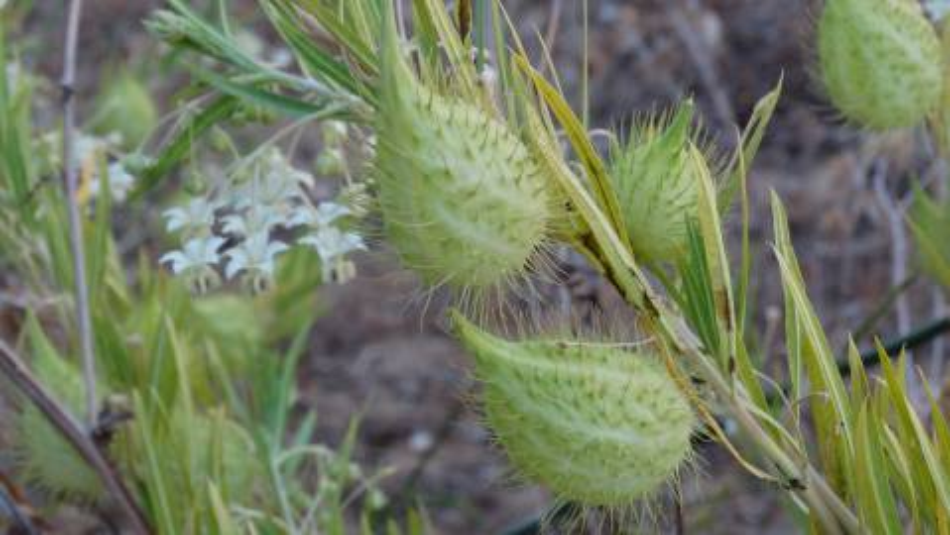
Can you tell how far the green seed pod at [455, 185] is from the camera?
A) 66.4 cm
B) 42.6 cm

B) 42.6 cm

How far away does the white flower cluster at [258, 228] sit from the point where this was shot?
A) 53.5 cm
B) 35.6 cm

A) 53.5 cm

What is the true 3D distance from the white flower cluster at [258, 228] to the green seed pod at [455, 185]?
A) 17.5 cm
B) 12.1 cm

B) 12.1 cm

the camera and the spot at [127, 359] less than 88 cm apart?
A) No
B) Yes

B) Yes

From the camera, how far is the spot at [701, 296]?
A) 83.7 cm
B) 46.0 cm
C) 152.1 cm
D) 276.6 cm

B) 46.0 cm

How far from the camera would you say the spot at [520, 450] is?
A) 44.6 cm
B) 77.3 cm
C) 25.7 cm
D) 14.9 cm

A) 44.6 cm

